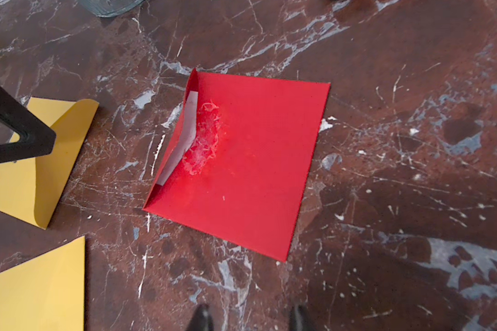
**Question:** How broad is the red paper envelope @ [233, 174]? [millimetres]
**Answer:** 99

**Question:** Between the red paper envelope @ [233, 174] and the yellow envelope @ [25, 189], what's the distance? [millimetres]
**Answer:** 207

